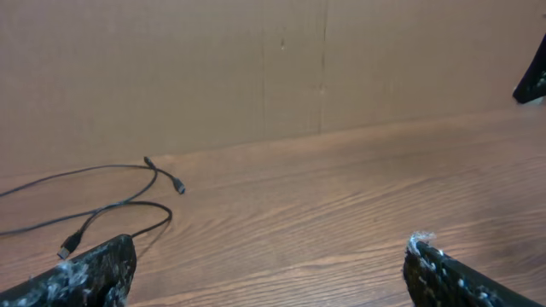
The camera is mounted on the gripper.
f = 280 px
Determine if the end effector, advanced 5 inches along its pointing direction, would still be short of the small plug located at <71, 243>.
yes

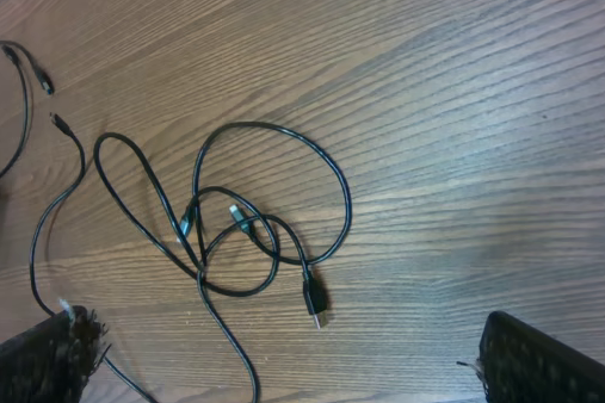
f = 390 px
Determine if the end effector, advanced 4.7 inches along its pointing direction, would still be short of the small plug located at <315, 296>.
yes

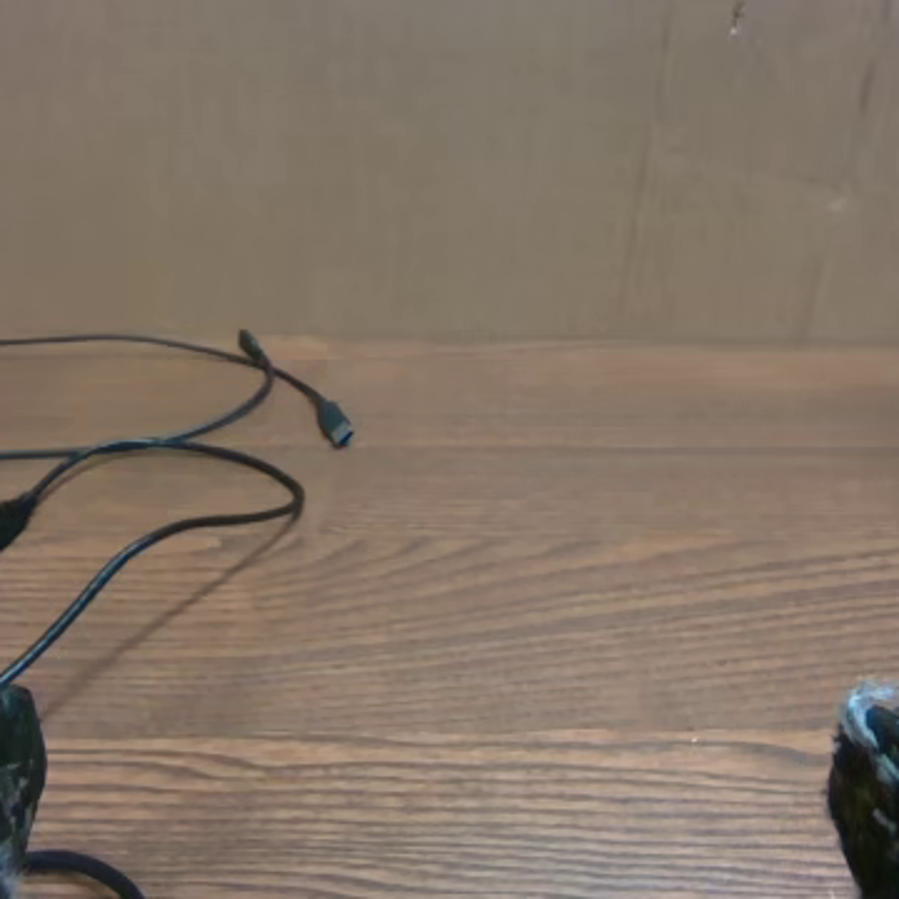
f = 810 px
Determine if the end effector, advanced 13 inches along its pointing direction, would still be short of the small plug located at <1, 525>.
no

